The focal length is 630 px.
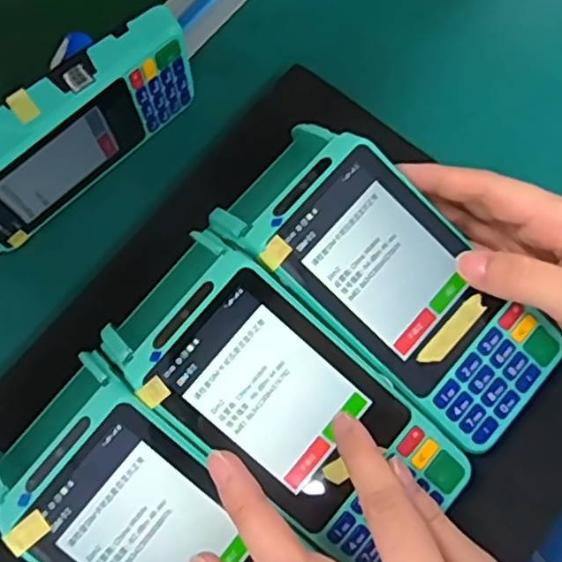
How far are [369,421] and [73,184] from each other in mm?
203

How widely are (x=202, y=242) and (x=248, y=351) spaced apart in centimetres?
6.0

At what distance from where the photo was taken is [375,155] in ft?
0.956

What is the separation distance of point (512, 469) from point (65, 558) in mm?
209

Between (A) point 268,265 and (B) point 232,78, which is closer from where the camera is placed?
(A) point 268,265

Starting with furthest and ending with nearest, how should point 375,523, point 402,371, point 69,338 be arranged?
point 69,338 → point 402,371 → point 375,523

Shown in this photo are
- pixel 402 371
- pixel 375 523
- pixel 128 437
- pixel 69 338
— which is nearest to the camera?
pixel 375 523

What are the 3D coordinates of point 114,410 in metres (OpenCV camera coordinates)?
(-0.069, 0.053, 0.262)

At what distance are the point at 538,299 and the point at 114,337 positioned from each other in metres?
0.189

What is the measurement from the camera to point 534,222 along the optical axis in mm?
280

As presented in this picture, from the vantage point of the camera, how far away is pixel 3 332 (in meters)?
0.359

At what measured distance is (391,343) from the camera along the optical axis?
0.291 m

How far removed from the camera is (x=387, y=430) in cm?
28.4

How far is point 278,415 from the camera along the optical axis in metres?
0.277

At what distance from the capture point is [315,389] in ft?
0.918

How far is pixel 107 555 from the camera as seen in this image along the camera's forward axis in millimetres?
259

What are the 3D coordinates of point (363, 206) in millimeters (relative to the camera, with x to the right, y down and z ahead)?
(38, -34, 291)

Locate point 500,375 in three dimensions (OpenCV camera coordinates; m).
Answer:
(0.101, 0.044, 0.299)

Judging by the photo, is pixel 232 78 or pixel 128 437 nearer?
pixel 128 437

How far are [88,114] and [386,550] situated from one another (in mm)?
238

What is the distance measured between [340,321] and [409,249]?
47 millimetres

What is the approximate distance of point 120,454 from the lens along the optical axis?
0.861ft
